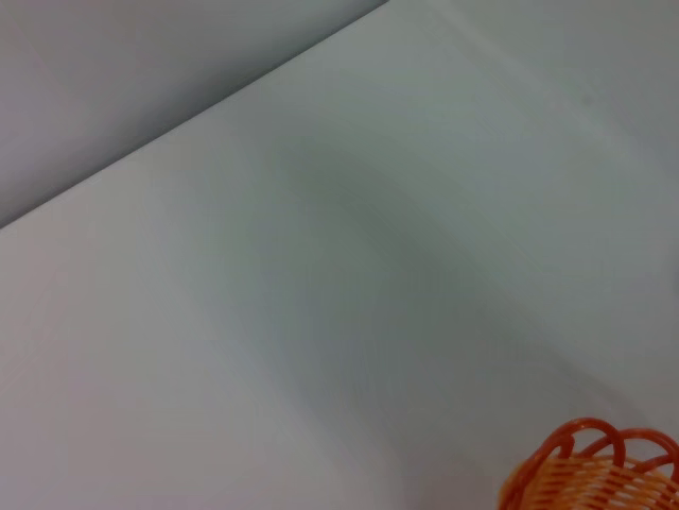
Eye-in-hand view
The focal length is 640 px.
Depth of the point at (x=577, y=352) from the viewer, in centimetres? Looks like 32.8 cm.
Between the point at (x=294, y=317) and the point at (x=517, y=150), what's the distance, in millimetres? Around 174 mm, point to point.
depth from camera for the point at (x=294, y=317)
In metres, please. About 0.320 m from the camera.
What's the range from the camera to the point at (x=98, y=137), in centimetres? I'd say 34.8 cm.
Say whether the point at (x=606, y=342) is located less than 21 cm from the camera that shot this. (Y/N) N
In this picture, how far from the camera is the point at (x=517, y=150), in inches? It's about 15.3 in away.
